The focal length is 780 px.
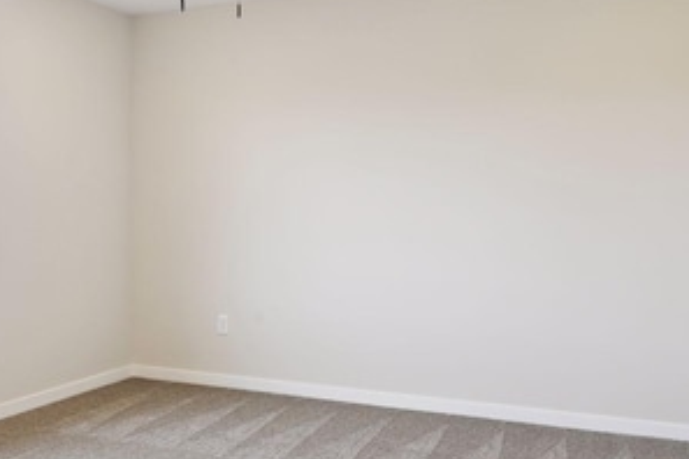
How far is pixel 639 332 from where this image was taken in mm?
4398

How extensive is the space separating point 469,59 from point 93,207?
2.62m

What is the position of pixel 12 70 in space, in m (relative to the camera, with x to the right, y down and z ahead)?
(-1.97, -0.94, 4.39)

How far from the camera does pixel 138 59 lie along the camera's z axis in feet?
18.0

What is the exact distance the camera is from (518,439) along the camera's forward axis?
4.24m

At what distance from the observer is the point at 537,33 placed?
14.9 ft

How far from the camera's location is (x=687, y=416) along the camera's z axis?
14.2 ft

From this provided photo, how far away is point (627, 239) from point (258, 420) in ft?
7.41

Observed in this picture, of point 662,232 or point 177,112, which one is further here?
point 177,112

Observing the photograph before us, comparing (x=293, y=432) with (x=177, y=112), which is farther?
(x=177, y=112)

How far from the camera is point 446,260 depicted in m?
4.74

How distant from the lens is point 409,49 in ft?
15.8

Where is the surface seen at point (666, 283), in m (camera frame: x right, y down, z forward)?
(1.67, 0.28, 4.35)

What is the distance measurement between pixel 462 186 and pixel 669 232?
1102 mm

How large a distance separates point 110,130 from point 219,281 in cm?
131

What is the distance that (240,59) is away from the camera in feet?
17.1

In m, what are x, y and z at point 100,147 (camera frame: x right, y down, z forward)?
(-1.69, -0.57, 5.19)

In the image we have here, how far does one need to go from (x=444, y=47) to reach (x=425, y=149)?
62cm

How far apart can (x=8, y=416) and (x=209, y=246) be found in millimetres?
1725

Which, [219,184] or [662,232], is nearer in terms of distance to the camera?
[662,232]

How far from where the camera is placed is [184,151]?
5394mm
